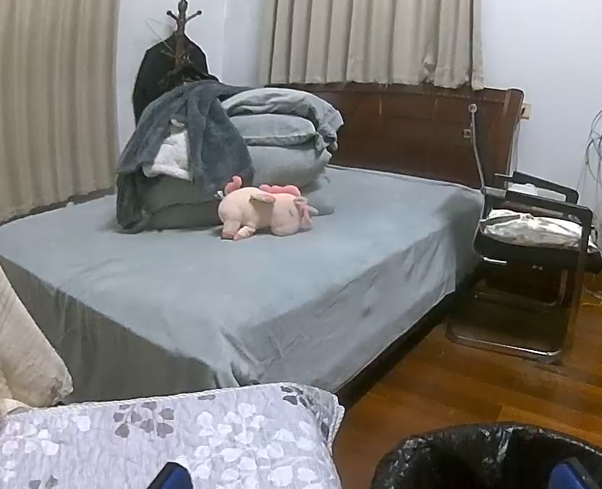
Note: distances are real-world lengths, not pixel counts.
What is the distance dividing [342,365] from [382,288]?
27.9 centimetres

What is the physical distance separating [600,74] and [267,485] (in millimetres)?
2482

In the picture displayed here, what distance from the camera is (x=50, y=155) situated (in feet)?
7.65

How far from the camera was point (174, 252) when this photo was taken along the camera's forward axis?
1.27m

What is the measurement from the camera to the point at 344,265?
46.09 inches

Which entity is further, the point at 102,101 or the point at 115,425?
the point at 102,101

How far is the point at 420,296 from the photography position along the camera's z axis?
4.881 ft

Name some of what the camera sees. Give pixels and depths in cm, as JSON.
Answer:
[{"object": "grey cover", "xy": [255, 278], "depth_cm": 103.9}, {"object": "black chair", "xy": [537, 249], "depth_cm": 139.2}, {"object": "black bag", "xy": [407, 481], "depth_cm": 37.3}, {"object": "pink plush toy", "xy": [266, 210], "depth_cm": 139.1}]

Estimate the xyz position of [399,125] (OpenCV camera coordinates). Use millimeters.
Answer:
(560, -724, 2542)

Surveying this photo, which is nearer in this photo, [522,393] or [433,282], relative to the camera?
[522,393]

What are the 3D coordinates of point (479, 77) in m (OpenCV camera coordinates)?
(0.937, -0.979, 2.219)

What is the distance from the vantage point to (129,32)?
2.60 meters

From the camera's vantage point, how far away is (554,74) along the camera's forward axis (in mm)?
2016

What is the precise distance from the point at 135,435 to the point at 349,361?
0.75 metres

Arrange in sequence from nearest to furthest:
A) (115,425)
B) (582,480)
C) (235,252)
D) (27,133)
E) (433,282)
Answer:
(582,480), (115,425), (235,252), (433,282), (27,133)

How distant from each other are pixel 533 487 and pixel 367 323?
0.81 m

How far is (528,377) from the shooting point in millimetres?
1378

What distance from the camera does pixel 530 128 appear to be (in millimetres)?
2161
